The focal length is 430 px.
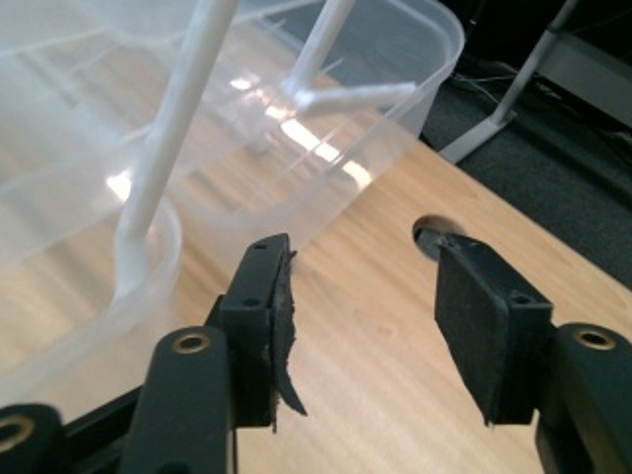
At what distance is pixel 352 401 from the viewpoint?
0.244m

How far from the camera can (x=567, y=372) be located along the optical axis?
6.4 cm

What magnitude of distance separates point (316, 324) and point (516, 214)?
0.698 feet

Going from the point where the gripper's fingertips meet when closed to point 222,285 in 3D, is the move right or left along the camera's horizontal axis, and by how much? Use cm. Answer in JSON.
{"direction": "left", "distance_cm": 7.1}

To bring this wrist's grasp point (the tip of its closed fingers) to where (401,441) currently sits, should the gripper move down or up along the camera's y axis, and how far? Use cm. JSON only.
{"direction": "down", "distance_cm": 10.5}

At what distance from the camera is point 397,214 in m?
0.339

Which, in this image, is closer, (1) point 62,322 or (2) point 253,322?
(2) point 253,322

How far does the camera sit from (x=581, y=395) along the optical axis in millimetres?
59

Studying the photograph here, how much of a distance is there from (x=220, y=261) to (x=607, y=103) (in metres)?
1.492

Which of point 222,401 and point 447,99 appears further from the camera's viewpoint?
point 447,99

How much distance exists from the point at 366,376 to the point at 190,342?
0.657ft

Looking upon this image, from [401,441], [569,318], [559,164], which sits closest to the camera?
[401,441]

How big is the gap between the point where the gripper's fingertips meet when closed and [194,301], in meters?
0.175

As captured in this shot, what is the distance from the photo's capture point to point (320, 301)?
0.279 metres

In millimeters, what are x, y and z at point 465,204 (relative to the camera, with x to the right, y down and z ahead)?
(127, -28, 360)

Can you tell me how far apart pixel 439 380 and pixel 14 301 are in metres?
0.249

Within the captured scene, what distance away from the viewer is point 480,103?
167.3 centimetres

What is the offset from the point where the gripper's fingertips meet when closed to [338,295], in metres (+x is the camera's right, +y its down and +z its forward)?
(0.003, 0.030, 0.172)

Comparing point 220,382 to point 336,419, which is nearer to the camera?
point 220,382

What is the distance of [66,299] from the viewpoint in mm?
249

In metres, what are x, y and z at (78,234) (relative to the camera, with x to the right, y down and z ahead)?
(-0.150, -0.002, 0.273)

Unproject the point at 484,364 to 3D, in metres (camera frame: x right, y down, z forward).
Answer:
(0.031, 0.024, 0.078)

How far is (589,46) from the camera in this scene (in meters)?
1.296

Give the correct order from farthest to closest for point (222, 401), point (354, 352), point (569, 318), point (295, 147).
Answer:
point (295, 147) → point (569, 318) → point (354, 352) → point (222, 401)

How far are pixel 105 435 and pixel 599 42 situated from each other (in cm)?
177.6

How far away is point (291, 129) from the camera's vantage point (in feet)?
1.217

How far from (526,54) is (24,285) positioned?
1.942m
